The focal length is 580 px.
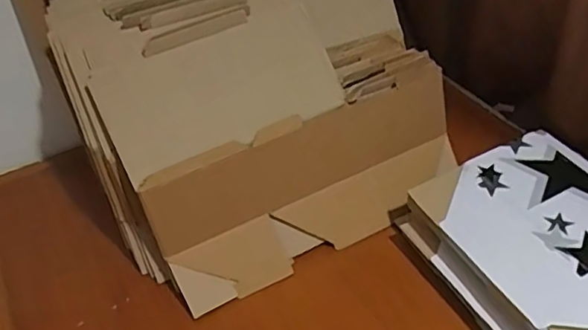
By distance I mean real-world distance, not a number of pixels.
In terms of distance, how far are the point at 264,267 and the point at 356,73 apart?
0.270 meters

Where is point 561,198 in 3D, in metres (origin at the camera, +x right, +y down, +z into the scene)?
(0.301, 0.038, 0.655)

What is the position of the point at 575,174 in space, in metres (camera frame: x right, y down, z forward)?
(0.329, 0.011, 0.680)

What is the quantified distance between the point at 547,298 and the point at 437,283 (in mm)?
131

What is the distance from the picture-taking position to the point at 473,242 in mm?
639

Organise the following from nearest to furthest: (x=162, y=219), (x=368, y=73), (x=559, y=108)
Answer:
(x=162, y=219) → (x=368, y=73) → (x=559, y=108)

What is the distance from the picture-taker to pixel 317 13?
74.2 centimetres

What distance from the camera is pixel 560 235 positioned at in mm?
617

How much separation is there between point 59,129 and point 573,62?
2.770ft

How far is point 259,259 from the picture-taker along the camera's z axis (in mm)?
714

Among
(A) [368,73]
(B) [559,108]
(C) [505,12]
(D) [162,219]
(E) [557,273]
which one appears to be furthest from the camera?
(C) [505,12]

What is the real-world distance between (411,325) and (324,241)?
0.154m

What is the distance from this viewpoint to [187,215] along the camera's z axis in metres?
0.674

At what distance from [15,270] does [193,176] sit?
420 millimetres

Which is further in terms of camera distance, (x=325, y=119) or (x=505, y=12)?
(x=505, y=12)

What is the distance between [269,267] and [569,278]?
33.3 centimetres

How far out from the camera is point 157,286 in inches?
28.33

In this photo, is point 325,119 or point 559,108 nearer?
point 325,119

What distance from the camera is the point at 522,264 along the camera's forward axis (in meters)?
0.607

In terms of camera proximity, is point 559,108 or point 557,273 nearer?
point 557,273

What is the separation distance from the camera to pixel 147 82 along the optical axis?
68.4 centimetres

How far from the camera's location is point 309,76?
2.458 ft

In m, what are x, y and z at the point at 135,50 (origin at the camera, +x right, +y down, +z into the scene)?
(-0.183, -0.132, 0.675)
